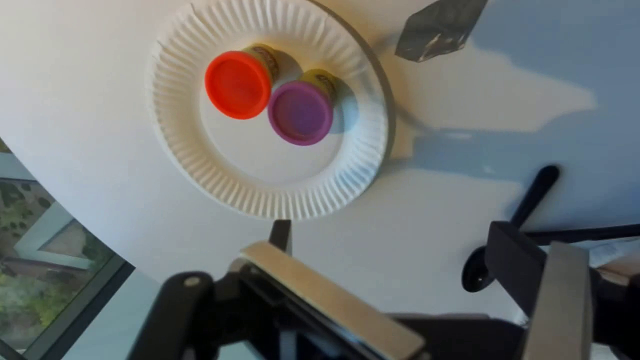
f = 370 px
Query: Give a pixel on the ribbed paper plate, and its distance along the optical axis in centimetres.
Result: x=280, y=204, 39 cm
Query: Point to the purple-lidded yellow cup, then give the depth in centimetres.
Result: x=302, y=111, 27 cm
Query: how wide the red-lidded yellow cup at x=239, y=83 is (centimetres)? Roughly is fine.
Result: 5 cm
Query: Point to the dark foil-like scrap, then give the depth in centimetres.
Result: x=442, y=30, 27 cm
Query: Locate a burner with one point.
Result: no burner visible
